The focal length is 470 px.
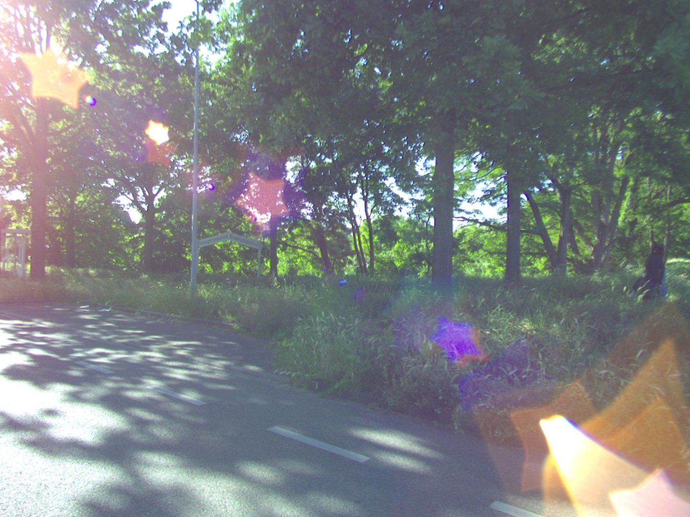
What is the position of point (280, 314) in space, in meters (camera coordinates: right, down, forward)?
(-1.22, 1.02, 8.80)

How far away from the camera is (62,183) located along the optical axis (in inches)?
841

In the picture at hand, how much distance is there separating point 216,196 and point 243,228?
1506cm

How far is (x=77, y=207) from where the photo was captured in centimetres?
3349

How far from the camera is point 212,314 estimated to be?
9.97 m

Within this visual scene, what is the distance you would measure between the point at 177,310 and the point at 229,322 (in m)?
2.01

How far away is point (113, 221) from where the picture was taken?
33.9 metres

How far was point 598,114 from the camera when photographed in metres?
6.64

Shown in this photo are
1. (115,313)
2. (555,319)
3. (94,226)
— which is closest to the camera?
(555,319)

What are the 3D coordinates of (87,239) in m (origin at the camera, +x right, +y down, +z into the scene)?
(-19.16, -1.39, 33.62)

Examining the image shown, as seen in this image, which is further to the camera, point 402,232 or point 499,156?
point 402,232

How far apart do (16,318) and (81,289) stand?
3.23 metres

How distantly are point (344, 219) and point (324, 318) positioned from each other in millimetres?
16783

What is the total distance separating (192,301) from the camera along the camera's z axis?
35.7 feet

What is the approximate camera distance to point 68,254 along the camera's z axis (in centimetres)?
3169

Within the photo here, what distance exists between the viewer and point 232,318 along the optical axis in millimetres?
9526

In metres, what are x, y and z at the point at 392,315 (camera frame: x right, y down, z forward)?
(0.71, 0.85, 7.37)

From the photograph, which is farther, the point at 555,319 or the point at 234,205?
the point at 234,205

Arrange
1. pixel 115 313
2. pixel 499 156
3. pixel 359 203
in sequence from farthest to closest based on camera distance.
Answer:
pixel 359 203 → pixel 115 313 → pixel 499 156

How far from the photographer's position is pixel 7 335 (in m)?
8.58

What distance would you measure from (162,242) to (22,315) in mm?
16924

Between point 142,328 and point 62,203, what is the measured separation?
26354 mm

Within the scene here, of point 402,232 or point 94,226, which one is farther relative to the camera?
point 94,226
